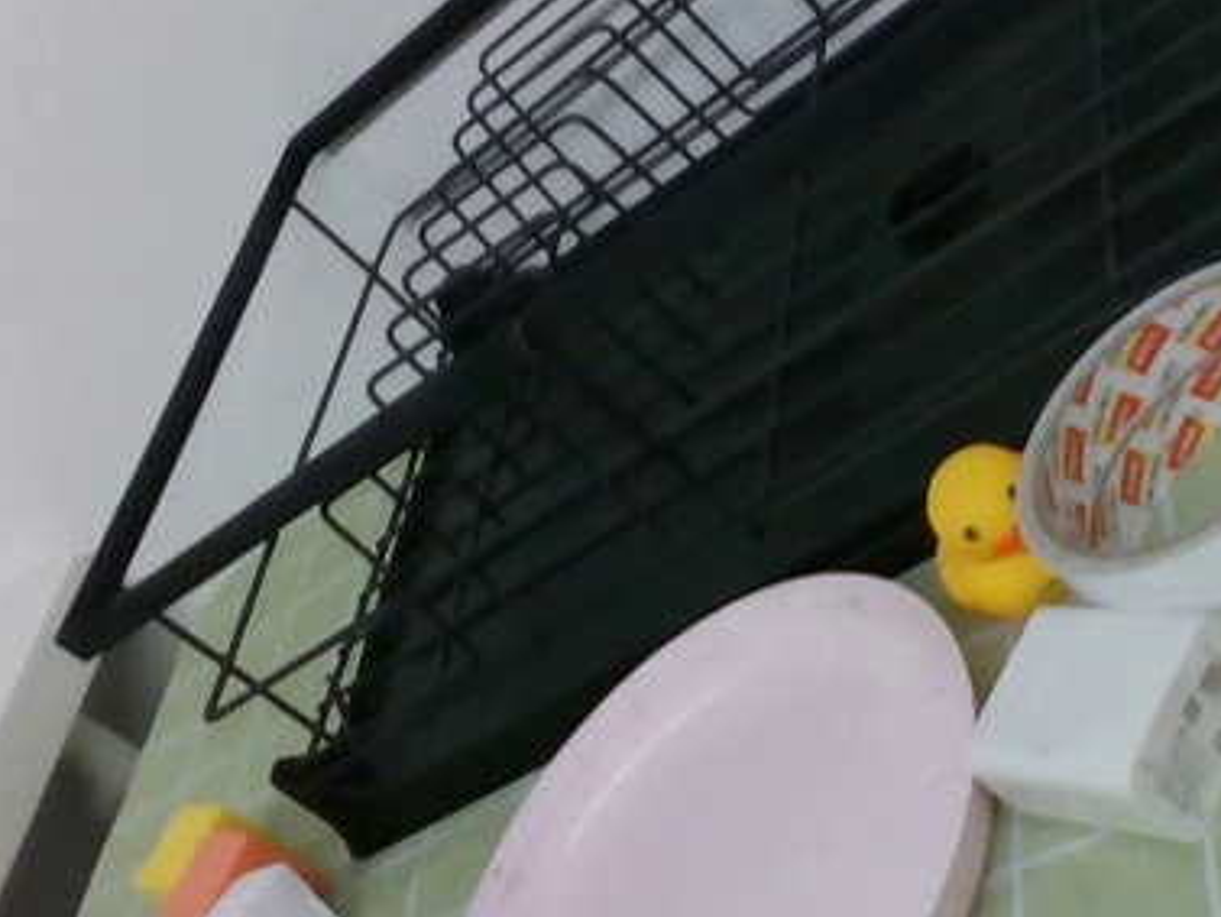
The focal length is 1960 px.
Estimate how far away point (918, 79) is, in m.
0.434
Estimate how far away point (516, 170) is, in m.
0.795
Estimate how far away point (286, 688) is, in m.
0.763
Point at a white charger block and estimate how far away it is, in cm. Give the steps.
Location: (1112, 727)
Edge pixels: (1099, 824), (1137, 613)
Apparent size = √((1137 − 1099)² + (824 − 613)²) = 214 px
Actual size ≈ 4.5 cm
Depth = focal length × actual size ÷ apparent size = 1960 × 4.5 ÷ 214 = 41.2 cm
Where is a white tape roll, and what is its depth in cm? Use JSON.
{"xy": [1206, 413], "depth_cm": 48.2}
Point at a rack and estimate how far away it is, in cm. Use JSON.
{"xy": [769, 234], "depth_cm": 66.6}
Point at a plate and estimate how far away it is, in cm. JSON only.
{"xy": [723, 899], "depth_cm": 49.5}
